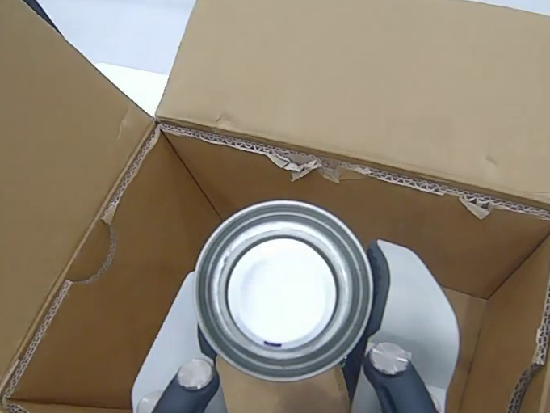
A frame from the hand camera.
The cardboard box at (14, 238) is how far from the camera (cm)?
It's 24.4 centimeters away.

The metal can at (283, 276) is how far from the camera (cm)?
It's 8.9 centimeters away.

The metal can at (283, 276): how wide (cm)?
Around 4.1 centimeters, I'd say.

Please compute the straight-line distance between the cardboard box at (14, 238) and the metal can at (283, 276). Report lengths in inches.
approx 9.4 inches

